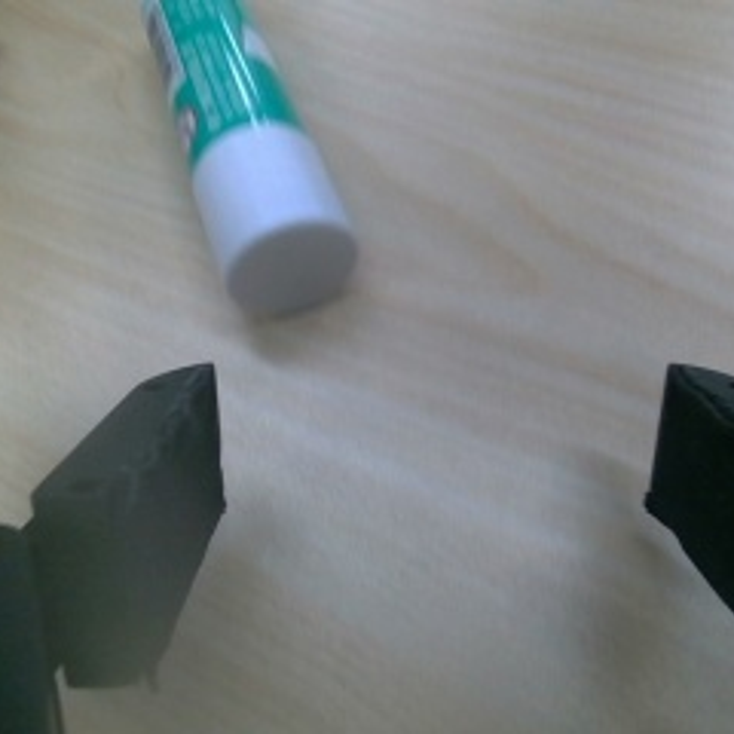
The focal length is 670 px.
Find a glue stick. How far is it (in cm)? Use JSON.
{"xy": [276, 221], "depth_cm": 11.4}
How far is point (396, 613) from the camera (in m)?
0.11
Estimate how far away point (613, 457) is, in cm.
11.9
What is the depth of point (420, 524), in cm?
11.4
